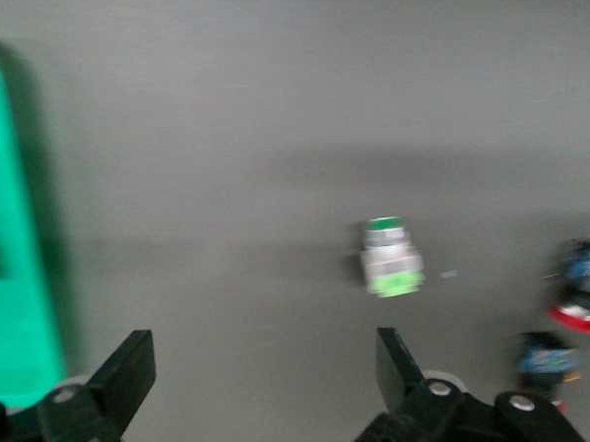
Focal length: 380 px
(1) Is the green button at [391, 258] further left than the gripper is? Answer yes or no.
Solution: no
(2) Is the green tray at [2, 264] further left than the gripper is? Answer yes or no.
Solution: yes
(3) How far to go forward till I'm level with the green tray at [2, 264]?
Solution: around 179 millimeters
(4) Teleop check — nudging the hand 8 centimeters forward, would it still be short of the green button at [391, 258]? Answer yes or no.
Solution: yes
